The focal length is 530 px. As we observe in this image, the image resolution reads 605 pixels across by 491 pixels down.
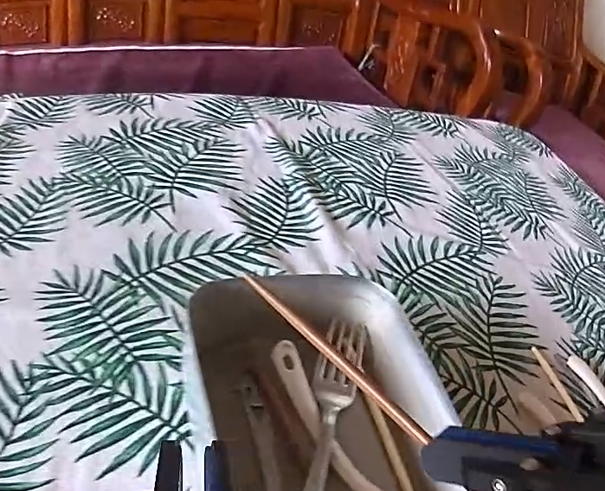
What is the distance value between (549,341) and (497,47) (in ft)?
1.944

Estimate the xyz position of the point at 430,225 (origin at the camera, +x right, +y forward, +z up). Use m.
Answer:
(0.120, 0.490, 0.021)

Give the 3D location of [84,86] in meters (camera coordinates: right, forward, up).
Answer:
(-0.369, 0.859, 0.294)

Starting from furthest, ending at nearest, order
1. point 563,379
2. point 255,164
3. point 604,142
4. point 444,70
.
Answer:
point 604,142, point 444,70, point 255,164, point 563,379

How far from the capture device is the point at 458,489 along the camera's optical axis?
9.26 inches

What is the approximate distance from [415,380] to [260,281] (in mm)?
100

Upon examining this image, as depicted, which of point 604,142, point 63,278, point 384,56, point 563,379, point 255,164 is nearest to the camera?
point 63,278

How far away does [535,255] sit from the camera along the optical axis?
1.641ft

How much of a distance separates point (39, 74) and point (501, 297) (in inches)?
34.51

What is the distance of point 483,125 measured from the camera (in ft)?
2.544

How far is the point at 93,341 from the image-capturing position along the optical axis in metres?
0.294

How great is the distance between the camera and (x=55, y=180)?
0.419 meters

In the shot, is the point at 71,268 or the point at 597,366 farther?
the point at 597,366

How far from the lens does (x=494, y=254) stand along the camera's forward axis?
478 millimetres

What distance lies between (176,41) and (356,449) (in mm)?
1108

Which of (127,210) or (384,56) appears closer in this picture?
(127,210)

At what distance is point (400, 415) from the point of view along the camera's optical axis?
26.2 cm

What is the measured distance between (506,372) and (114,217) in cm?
31.4

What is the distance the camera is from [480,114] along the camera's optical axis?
2.846 feet

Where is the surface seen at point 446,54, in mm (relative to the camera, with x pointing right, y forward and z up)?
(279, 935, 361)

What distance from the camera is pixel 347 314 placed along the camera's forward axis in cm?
31.8

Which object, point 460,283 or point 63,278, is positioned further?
point 460,283

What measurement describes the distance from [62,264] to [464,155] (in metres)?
0.504
